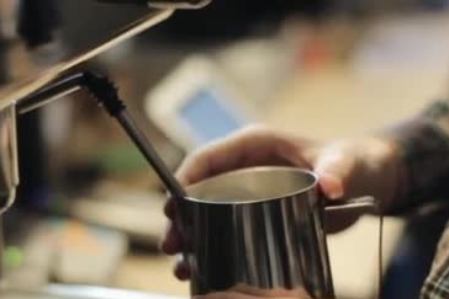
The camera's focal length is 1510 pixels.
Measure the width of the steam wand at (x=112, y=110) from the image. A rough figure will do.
roughly 0.01 m
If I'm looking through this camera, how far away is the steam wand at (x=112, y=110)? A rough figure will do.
roughly 0.85 m
